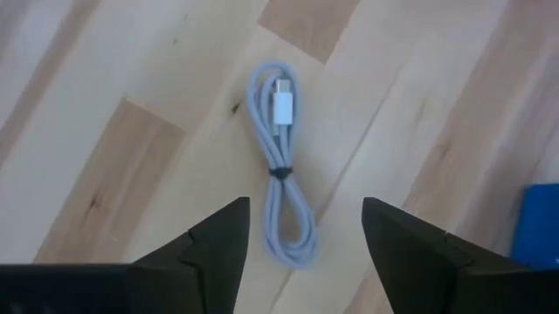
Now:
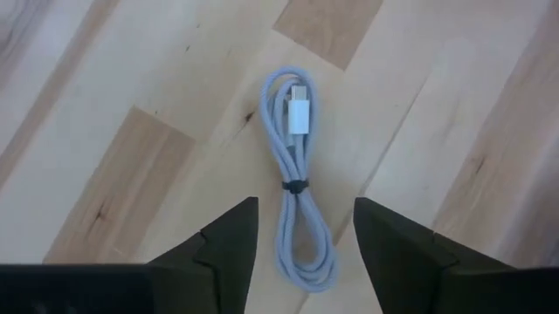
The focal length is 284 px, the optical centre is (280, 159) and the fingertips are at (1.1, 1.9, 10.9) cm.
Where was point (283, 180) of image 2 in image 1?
[269, 167]
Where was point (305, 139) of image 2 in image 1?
[289, 129]
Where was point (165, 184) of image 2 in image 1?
[157, 173]
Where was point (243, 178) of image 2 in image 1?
[231, 166]
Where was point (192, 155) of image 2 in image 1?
[182, 146]
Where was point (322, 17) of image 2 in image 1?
[304, 13]
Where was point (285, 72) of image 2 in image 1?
[270, 66]
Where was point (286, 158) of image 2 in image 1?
[272, 147]
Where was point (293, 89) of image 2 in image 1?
[277, 82]
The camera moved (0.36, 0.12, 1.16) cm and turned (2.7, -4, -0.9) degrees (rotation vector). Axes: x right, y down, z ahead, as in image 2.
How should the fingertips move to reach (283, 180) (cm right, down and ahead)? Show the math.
Match in image 1: (269, 167)
Lens distortion: small
Corrected for the turn = (269, 167) rotated by (-2.7, 4, 0.9) degrees = (289, 180)
Shift in x = 289 - 283 = 6 px, too small to triangulate
Depth ≈ 15.0 cm
Right of the camera = (x - centre x) × depth / focal length = (283 - 280) × 15.0 / 284 = 0.2 cm
Down from the camera = (y - centre y) × depth / focal length = (180 - 159) × 15.0 / 284 = 1.1 cm
Offset = (right, down, depth) - fingertips = (0.2, 1.1, 15.0) - (1.1, 1.9, 10.9) = (-0.9, -0.8, 4.1) cm
Would the fingertips close on that exact spot? no
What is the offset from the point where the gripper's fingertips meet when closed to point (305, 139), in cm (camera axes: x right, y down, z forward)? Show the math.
Match in image 1: (289, 129)
Lens distortion: small
Corrected for the turn = (289, 129) rotated by (-2.7, 4, 0.9) degrees = (309, 143)
Shift in x = 309 - 305 = 4 px, too small to triangulate
Depth ≈ 14.7 cm
Right of the camera = (x - centre x) × depth / focal length = (305 - 280) × 14.7 / 284 = 1.3 cm
Down from the camera = (y - centre y) × depth / focal length = (139 - 159) × 14.7 / 284 = -1.0 cm
Offset = (right, down, depth) - fingertips = (1.3, -1.0, 14.7) - (1.1, 1.9, 10.9) = (0.2, -2.9, 3.8) cm
Would the fingertips close on that exact spot? no
